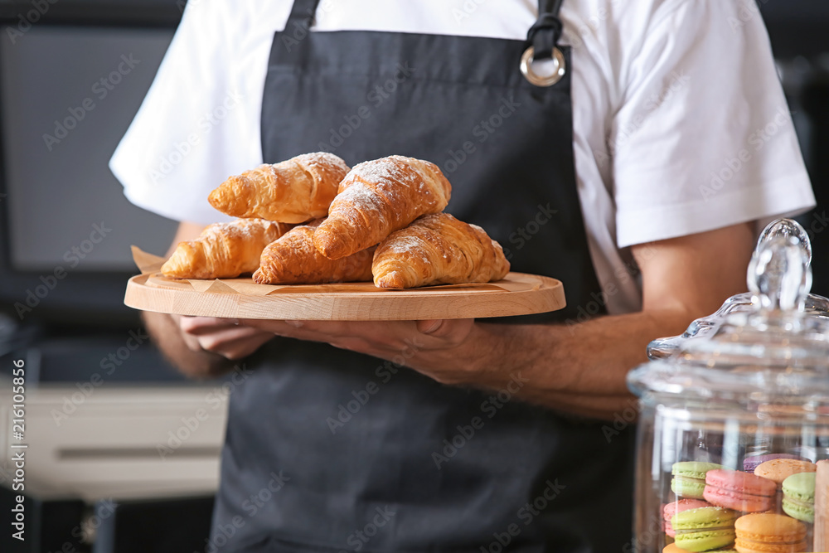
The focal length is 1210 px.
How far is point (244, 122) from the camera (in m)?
1.353
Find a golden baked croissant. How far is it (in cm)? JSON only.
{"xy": [380, 202], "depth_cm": 101.4}
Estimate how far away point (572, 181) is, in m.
1.250
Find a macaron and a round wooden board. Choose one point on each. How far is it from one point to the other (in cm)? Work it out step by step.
Macaron: at (739, 491), depth ≈ 70.2 cm
Round wooden board: at (346, 299), depth ≈ 88.2 cm
Offset in the image plane ≈ 26.1 cm
Depth offset = 88.2 - 70.2 = 18.0 cm
Straight-line distance = √(offset in the image plane² + depth offset²) = √(26.1² + 18.0²) = 31.7 cm
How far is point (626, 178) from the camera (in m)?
1.217
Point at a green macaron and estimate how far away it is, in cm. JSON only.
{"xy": [799, 497], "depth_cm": 70.1}
